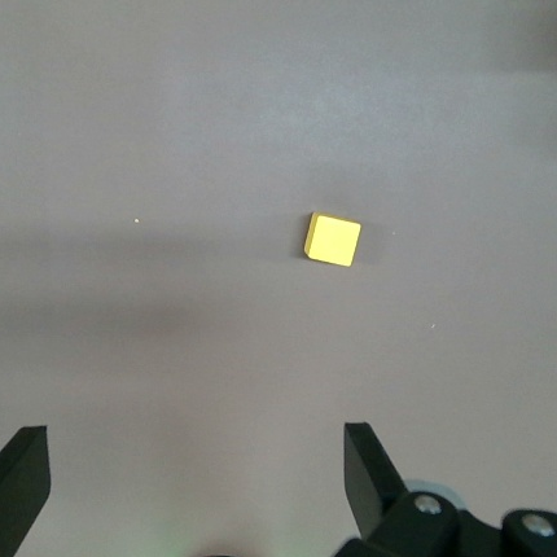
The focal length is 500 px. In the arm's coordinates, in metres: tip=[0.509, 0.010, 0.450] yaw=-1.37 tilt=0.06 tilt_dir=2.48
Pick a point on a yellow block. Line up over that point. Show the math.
Yellow block: pixel (332, 236)
Where the gripper would land: (235, 241)
Offset right in the picture: about 0.110 m
Offset up in the picture: about 0.012 m
Picture right, in the arm's axes = (cos(yaw), sin(yaw)) = (cos(-1.37), sin(-1.37)) = (0.199, -0.980)
Picture up, in the arm's axes = (-sin(yaw), cos(yaw)) = (0.980, 0.199)
Move = offset right * picture right + offset up * picture up = 0.110 * (0.199, -0.980) + 0.012 * (0.980, 0.199) = (0.034, -0.105) m
Goal = tip + move = (0.509, 0.010) + (0.034, -0.105) = (0.543, -0.095) m
Length of the move = sqrt(0.034^2 + (-0.105)^2) = 0.110 m
Lined up before the move (within 0.02 m)? 0.110 >= 0.02, so no
